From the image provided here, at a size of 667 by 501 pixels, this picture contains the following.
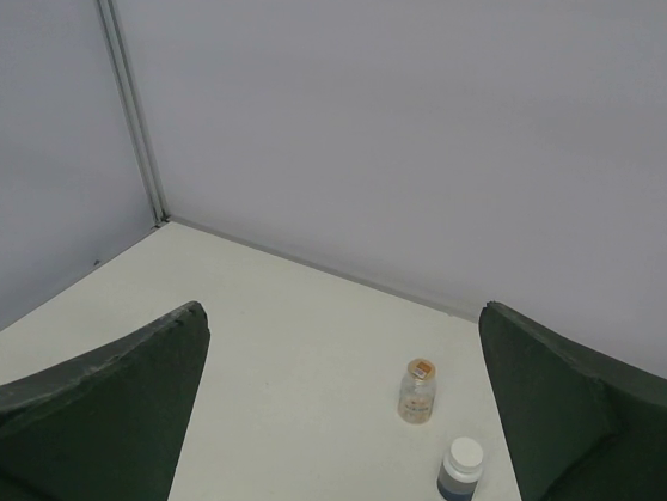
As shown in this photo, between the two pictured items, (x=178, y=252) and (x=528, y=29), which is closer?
(x=528, y=29)

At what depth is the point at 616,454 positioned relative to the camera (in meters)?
0.073

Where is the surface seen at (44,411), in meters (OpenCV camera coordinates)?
(-0.043, 0.024, 0.070)

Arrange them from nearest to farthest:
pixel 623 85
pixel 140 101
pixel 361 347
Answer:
pixel 623 85
pixel 361 347
pixel 140 101

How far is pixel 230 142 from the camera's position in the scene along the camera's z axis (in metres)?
0.960

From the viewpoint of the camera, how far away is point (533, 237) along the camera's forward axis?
74.3cm

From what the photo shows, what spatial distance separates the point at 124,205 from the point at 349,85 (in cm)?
64.0

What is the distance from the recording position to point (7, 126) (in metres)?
0.836

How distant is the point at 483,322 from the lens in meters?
0.146

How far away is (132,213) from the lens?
1133 millimetres

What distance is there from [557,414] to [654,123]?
64.4 cm

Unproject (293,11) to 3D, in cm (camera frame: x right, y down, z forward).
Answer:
(-6.4, -38.2, 74.5)

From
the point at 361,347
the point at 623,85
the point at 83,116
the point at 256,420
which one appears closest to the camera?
the point at 623,85

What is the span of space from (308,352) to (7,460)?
29.15 inches

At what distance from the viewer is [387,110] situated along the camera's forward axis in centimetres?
75.5

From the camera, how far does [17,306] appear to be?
94.2cm

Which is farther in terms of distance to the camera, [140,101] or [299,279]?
[140,101]

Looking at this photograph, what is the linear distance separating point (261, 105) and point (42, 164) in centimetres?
43.9

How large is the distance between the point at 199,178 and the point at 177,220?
0.163m

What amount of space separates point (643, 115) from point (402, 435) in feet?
1.766

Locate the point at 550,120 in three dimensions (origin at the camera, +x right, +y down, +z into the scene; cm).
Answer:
(30.5, -18.3, 64.2)

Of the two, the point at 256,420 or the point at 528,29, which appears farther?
the point at 256,420

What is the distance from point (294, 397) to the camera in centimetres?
71.4
